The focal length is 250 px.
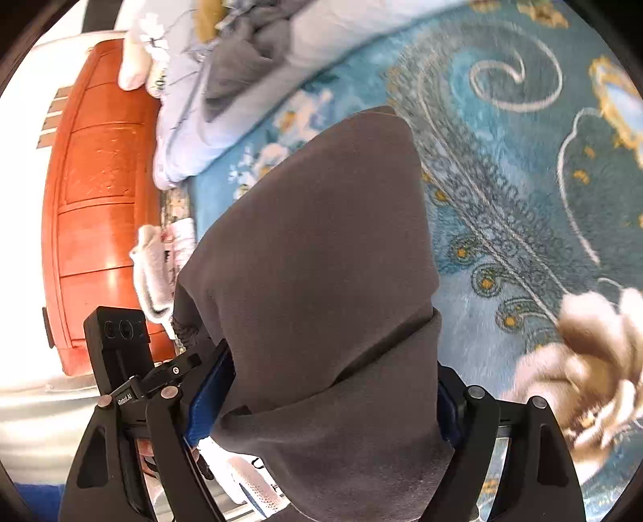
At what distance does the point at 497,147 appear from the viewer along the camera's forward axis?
10.4 centimetres

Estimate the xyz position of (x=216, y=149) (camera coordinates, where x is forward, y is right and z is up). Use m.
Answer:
(0.335, -0.168, 0.201)

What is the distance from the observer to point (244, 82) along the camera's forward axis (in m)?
0.199

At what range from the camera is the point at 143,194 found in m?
0.767

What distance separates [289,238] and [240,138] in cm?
31.5

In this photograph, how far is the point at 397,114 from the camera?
14.9 centimetres

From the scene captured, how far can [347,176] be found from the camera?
0.085 meters

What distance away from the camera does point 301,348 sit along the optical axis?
0.082m

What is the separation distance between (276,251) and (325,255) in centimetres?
1.8

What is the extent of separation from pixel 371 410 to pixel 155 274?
1.655 feet

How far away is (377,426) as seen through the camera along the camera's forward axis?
7.3cm

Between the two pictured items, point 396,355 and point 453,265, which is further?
point 453,265

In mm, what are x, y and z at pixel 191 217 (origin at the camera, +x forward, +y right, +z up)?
(530, -315, 140)

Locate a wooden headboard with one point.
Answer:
(97, 209)

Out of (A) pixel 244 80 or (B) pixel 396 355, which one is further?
(A) pixel 244 80

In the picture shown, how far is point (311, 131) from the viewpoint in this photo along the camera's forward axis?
0.703 feet

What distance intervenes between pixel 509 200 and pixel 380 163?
0.089 metres

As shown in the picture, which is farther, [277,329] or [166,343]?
[166,343]
